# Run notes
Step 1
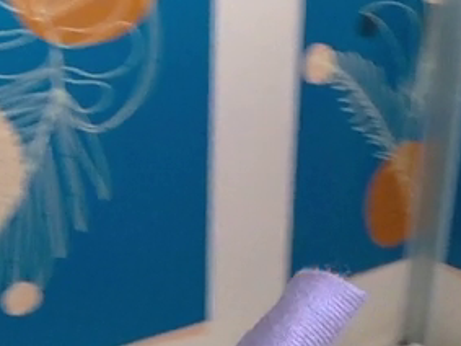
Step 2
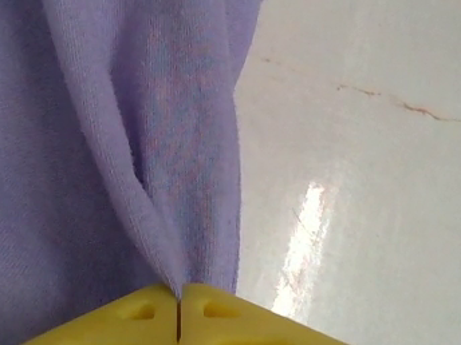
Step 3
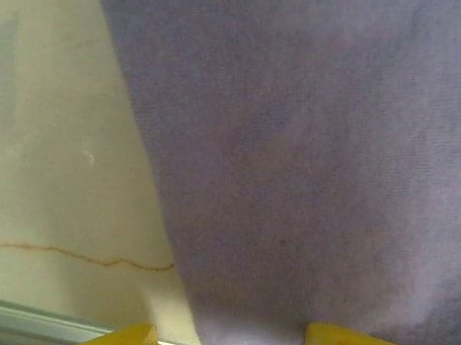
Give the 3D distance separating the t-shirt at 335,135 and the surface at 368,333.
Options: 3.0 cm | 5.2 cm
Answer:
5.2 cm
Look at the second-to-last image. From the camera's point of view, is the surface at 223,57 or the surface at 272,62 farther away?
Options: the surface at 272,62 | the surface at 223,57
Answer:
the surface at 272,62
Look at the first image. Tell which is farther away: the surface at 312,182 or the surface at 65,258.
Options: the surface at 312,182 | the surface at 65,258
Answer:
the surface at 312,182
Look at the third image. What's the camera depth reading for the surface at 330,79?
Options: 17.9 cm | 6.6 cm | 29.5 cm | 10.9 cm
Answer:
6.6 cm
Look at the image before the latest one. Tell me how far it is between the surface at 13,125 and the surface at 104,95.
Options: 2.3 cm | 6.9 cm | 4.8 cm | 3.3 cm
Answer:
2.3 cm
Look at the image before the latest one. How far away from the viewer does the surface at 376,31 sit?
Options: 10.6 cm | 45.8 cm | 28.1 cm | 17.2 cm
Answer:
17.2 cm
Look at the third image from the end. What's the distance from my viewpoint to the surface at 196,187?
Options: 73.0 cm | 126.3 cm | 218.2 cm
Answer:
73.0 cm
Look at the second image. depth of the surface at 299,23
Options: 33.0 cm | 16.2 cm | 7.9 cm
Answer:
16.2 cm
